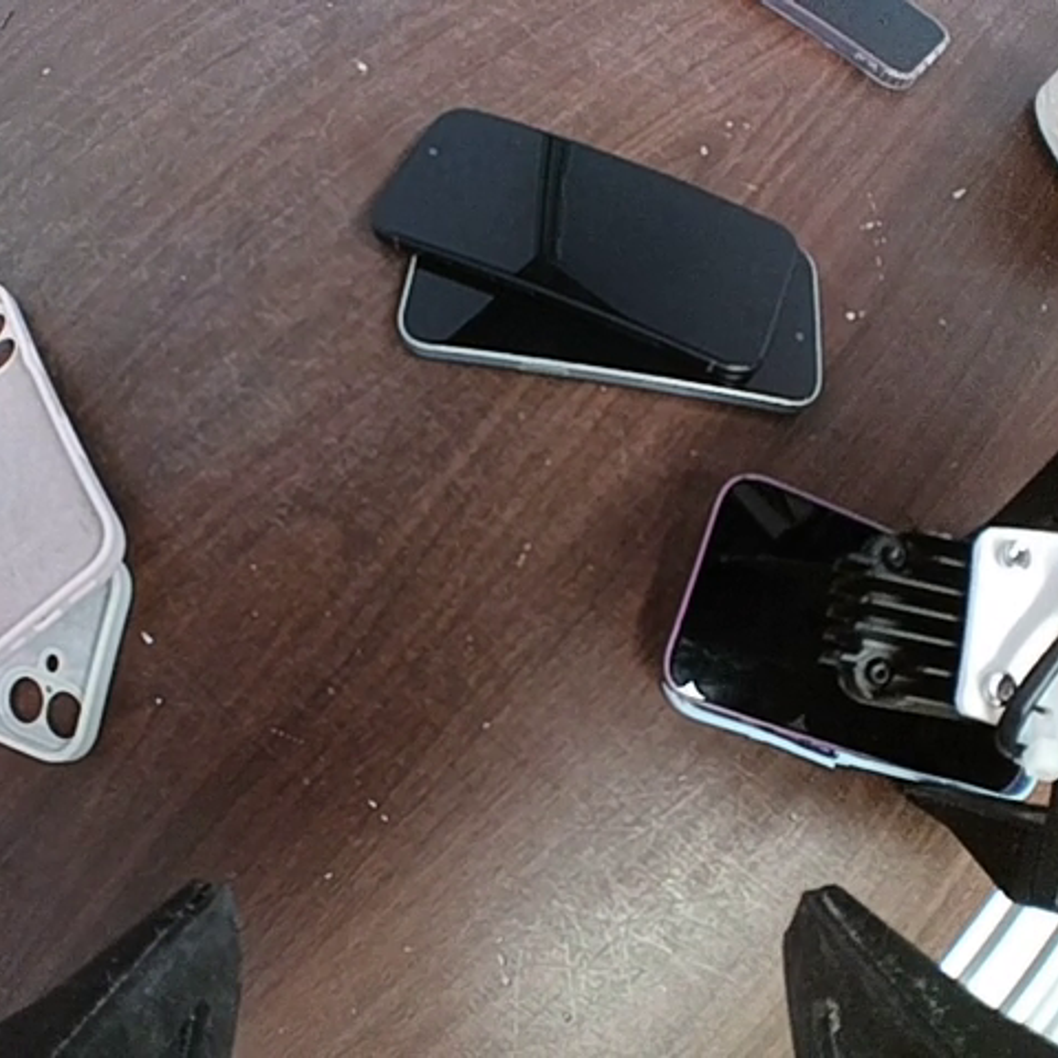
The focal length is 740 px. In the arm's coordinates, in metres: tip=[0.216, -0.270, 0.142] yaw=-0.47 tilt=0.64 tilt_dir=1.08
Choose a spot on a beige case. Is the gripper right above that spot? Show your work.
Beige case: pixel (14, 530)
Where the gripper would land: (508, 811)
Gap right in the picture ≈ -0.172 m
Gap up in the picture ≈ 0.084 m
Picture right, in the arm's axes = (cos(yaw), sin(yaw)) = (cos(-0.47), sin(-0.47)) = (0.892, -0.453)
Picture up, in the arm's axes = (-sin(yaw), cos(yaw)) = (0.453, 0.892)
Move = gap right × picture right + gap up × picture up = -0.172 × (0.892, -0.453) + 0.084 × (0.453, 0.892) = (-0.115, 0.153) m
Goal = tip + move = (0.216, -0.270) + (-0.115, 0.153) = (0.101, -0.117) m
Distance to move = √((-0.115)² + 0.153²) = 0.191 m
Lined up (within 0.02 m)? 0.191 ≥ 0.02, so no
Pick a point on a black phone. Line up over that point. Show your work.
Black phone: pixel (543, 214)
Where the gripper would land: (508, 811)
Gap right in the picture ≈ 0.010 m
Gap up in the picture ≈ 0.198 m
Picture right, in the arm's axes = (cos(yaw), sin(yaw)) = (cos(-0.47), sin(-0.47)) = (0.892, -0.453)
Picture up, in the arm's axes = (-sin(yaw), cos(yaw)) = (0.453, 0.892)
Move = gap right × picture right + gap up × picture up = 0.010 × (0.892, -0.453) + 0.198 × (0.453, 0.892) = (0.099, 0.172) m
Goal = tip + move = (0.216, -0.270) + (0.099, 0.172) = (0.315, -0.098) m
Distance to move = √(0.099² + 0.172²) = 0.198 m
Lined up to begin with (within 0.02 m)? 0.198 ≥ 0.02, so no
